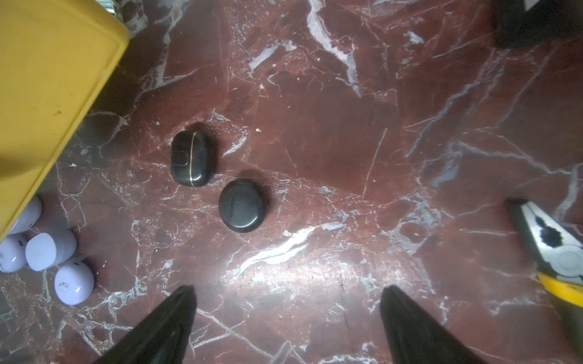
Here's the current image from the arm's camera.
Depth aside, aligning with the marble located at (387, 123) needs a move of 8.7 cm to the right and 4.9 cm up.
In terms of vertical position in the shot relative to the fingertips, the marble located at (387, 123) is further up.
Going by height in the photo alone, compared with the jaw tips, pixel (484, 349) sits lower.
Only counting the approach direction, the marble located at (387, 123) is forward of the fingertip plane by 11.8 cm.
